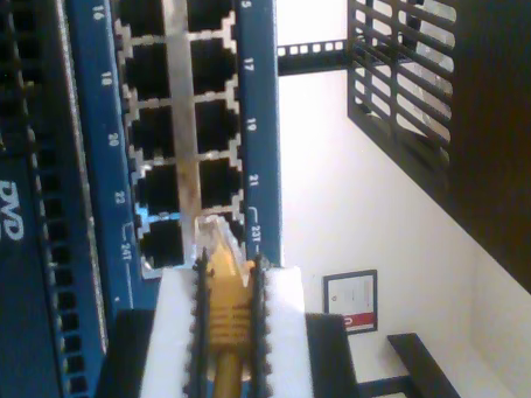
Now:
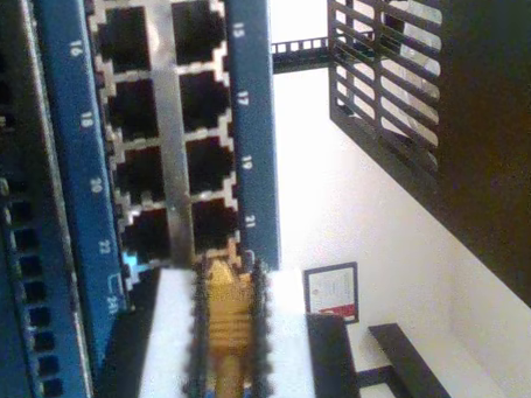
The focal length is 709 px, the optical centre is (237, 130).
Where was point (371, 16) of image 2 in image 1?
[389, 15]
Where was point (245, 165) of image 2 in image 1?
[250, 126]
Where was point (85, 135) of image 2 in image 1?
[105, 93]
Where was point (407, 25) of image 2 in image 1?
[424, 22]
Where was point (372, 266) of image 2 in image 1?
[392, 274]
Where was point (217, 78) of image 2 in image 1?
[225, 46]
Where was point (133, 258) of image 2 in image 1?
[145, 210]
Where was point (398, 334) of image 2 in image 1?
[417, 344]
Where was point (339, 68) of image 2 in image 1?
[357, 67]
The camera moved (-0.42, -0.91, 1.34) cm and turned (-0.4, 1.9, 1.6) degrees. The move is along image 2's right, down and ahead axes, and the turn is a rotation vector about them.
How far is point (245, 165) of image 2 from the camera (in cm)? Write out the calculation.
In image 1: (250, 126)
Lens distortion: small
Without the rotation = (250, 126) rotated by (0.4, -1.9, -1.6) degrees = (226, 121)
Disparity in y = 121 - 165 = -44 px
Pixels from centre = 121 - 130 = -9 px
Depth = (focal length × move down - pixels from centre × move ahead) / disparity = (709 × (-0.91) - (-9) × 1.34) / (-44) = (-645.19 - (-12.06)) / (-44) = -633.13 / (-44) = 14.4 cm
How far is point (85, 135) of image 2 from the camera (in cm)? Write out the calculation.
In image 1: (105, 93)
Lens distortion: small
Without the rotation = (105, 93) rotated by (0.4, -1.9, -1.6) degrees = (79, 92)
Disparity in y = 92 - 135 = -43 px
Pixels from centre = 92 - 130 = -38 px
Depth = (focal length × move down - pixels from centre × move ahead) / disparity = (709 × (-0.91) - (-38) × 1.34) / (-43) = (-645.19 - (-50.92)) / (-43) = -594.27 / (-43) = 13.8 cm
